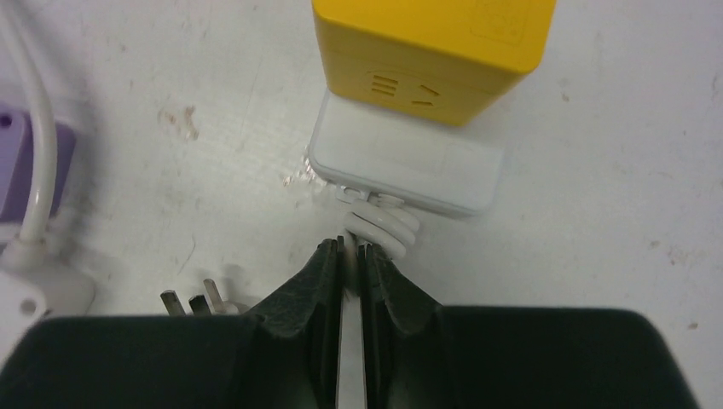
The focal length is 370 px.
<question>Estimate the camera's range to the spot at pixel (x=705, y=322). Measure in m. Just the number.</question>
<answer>0.185</answer>
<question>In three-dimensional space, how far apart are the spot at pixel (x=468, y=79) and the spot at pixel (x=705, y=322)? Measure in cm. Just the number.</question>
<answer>19.4</answer>
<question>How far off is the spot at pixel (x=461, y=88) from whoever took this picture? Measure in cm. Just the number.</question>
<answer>10.4</answer>
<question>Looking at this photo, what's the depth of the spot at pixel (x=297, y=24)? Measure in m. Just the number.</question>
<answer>0.177</answer>
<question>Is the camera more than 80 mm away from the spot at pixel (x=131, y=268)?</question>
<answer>yes</answer>
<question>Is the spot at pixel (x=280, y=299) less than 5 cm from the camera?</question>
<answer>no</answer>
